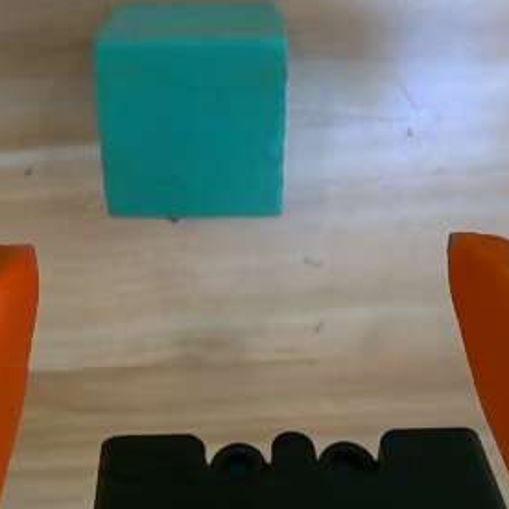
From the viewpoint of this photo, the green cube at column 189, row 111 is 15cm away.
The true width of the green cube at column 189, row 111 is 4cm.
